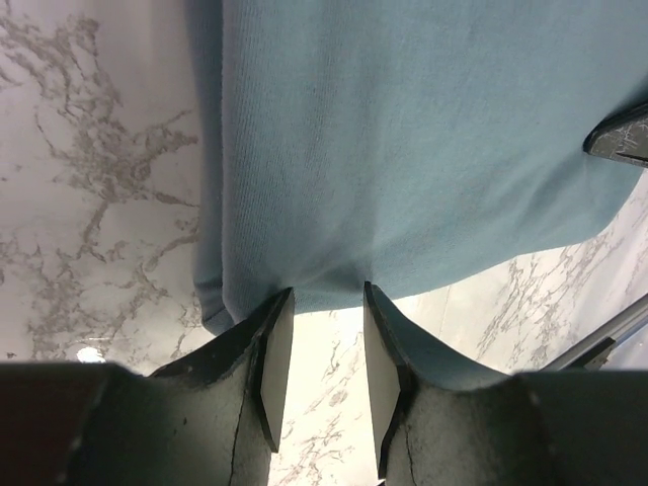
- point <258, 439> or point <105, 250> in front: Point <258, 439>
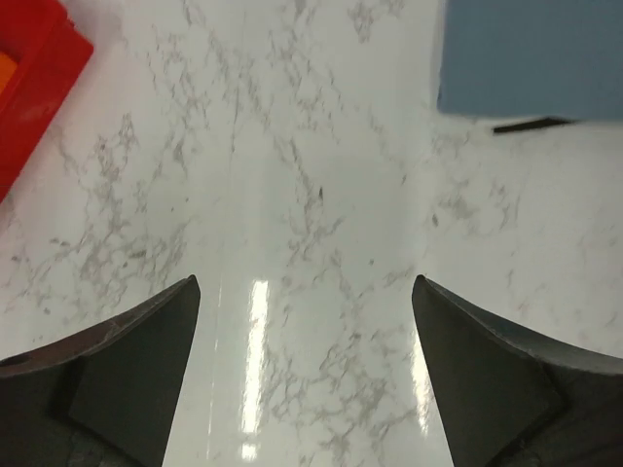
- point <527, 260> or point <161, 334> in front: Point <161, 334>
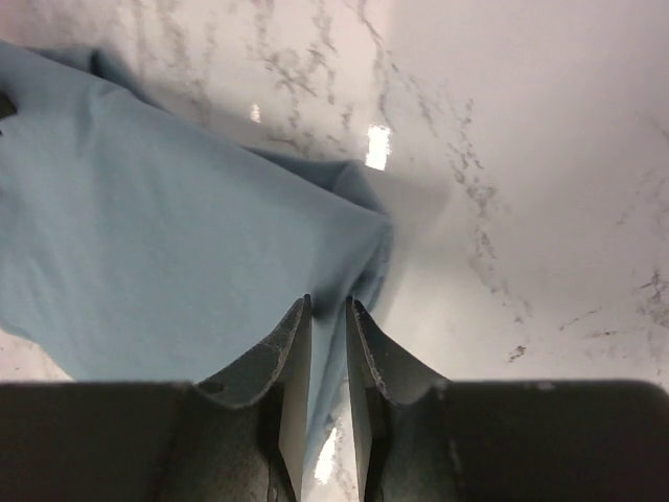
- point <599, 38> or point <328, 339> in front: Point <599, 38>
